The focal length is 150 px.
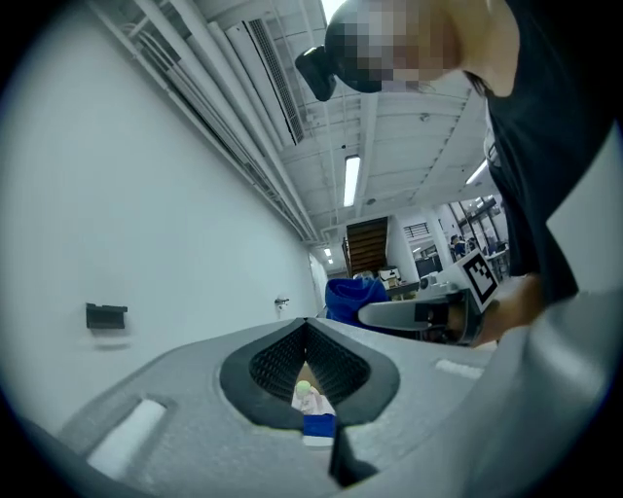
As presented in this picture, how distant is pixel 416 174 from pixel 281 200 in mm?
2851

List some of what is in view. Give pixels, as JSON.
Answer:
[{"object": "brush", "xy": [305, 394]}]

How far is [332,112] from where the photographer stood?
1.32 metres

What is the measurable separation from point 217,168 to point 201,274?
1.07 m

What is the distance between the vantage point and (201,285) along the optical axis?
858 millimetres

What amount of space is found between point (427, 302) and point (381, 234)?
14.488 feet

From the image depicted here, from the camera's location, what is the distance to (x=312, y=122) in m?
1.43

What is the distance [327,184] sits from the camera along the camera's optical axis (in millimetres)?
2581

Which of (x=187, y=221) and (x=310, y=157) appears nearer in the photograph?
(x=187, y=221)

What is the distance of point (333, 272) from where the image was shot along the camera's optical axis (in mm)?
4330

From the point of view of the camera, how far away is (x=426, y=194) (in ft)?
10.31

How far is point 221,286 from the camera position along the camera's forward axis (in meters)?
1.03

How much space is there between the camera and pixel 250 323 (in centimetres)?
123.6

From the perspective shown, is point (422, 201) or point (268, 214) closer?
point (268, 214)

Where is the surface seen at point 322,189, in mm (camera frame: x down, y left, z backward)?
(-1112, -292, -2697)

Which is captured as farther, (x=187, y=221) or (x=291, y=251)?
(x=291, y=251)

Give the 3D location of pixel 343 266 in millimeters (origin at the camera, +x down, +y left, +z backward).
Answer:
(571, -1073, -4326)

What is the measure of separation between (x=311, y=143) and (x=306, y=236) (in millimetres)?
2435
